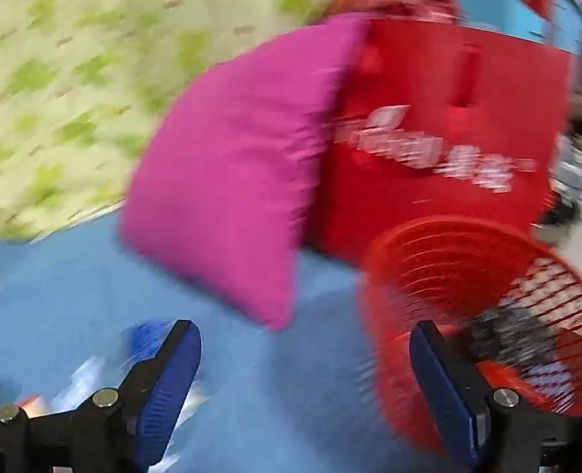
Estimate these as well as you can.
Query: what is distance of the spot at pixel column 228, row 108 to the camera
Report lengths in centimeters.
Result: 41 centimetres.
Query: what is distance of the spot at pixel column 500, row 293 to the camera
Report lengths in centimeters.
Result: 35 centimetres.
Query: what is distance of the spot at pixel column 120, row 348 to the camera
Report lengths in centimeters.
Result: 37 centimetres.
Query: what is distance of the spot at pixel column 442, row 228 to the camera
Report lengths in centimeters.
Result: 34 centimetres.
Query: what is distance of the spot at pixel column 112, row 239 to the camera
Report lengths in centimeters.
Result: 59 centimetres.
Query: what is distance of the spot at pixel column 384, row 458 to the camera
Report lengths in centimeters.
Result: 26 centimetres.
Query: i need the depth for the spot at pixel column 276, row 10
Report lengths in centimeters.
Result: 58 centimetres.
